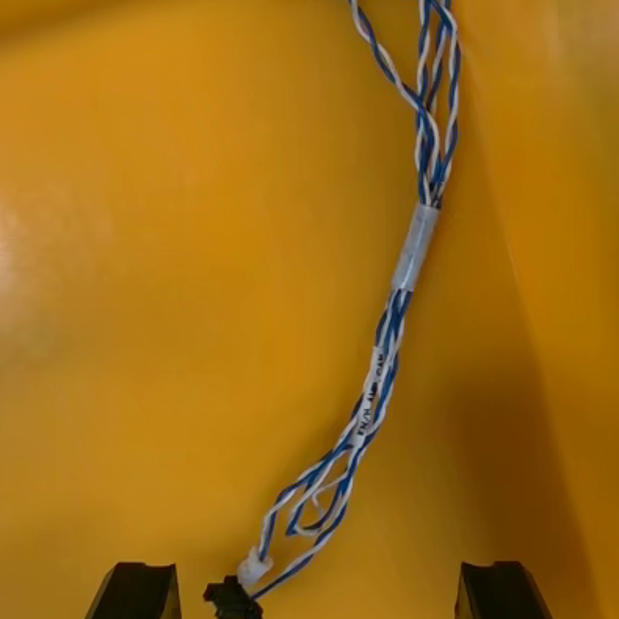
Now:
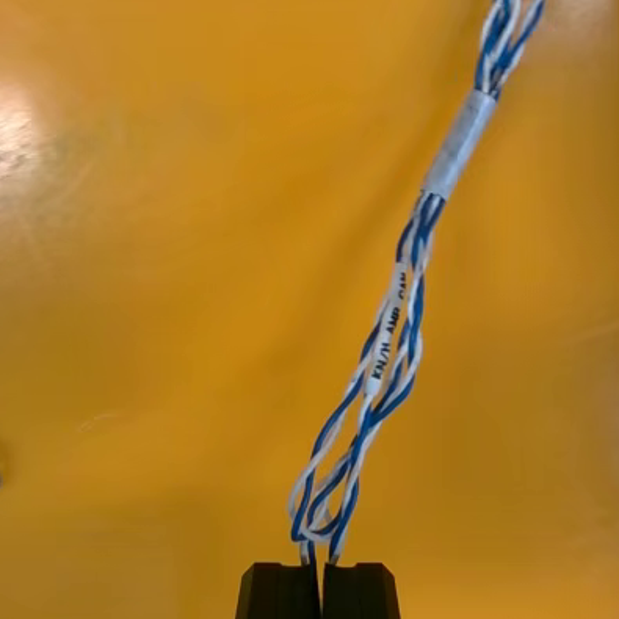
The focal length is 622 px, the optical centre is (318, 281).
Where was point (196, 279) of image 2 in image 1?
[47, 475]
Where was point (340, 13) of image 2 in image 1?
[169, 260]
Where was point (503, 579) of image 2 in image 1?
out of view
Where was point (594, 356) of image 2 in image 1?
[401, 537]
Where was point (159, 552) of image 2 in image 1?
out of view
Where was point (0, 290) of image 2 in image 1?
out of view
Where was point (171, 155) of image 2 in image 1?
[26, 372]
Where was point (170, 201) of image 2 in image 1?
[24, 409]
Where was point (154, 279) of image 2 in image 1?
[9, 475]
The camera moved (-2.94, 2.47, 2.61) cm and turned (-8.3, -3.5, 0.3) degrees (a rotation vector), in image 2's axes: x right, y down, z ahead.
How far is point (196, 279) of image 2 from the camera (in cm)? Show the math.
Same point in image 1: (47, 475)
Lens distortion: small
Corrected for the turn = (47, 475) rotated by (8.3, 3.5, -0.3) degrees = (100, 378)
Shift in y = 378 - 279 = 99 px
Pixels from centre = 378 - 281 = 97 px
Depth = (focal length · move down - pixels from centre · move ahead) / shift = (622 · 2.47 - 97 · 2.61) / 99 = (1536.34 - 253.17) / 99 = 1283.17 / 99 = 13.0 cm
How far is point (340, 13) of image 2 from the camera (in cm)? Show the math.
Same point in image 1: (169, 260)
Lens distortion: small
Corrected for the turn = (169, 260) rotated by (8.3, 3.5, -0.3) degrees = (206, 170)
Shift in y = 170 - 13 = 157 px
Pixels from centre = 170 - 281 = -111 px
Depth = (focal length · move down - pixels from centre · move ahead) / shift = (622 · 2.47 - (-111) · 2.61) / 157 = (1536.34 - (-289.71)) / 157 = 1826.05 / 157 = 11.6 cm
